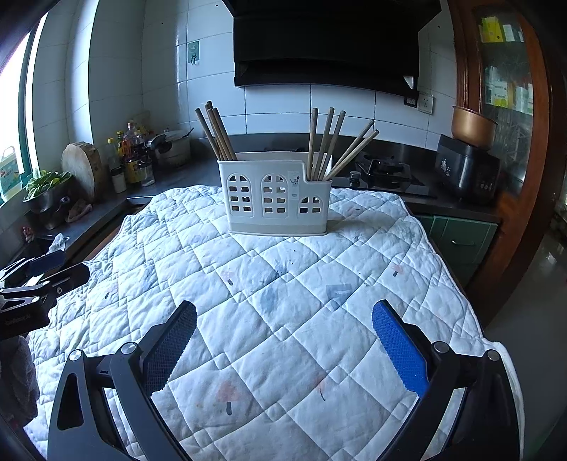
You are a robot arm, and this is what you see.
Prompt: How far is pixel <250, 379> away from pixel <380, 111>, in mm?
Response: Best guess: 1179 millimeters.

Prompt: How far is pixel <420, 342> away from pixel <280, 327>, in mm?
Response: Best guess: 198 millimeters.

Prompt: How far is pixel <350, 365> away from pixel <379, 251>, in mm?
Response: Best guess: 220 millimeters.

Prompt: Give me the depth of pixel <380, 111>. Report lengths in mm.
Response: 880 millimeters or so.

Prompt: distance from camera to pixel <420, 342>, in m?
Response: It's 0.068 meters away.

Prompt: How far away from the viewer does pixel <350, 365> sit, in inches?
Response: 7.8 inches, roughly.

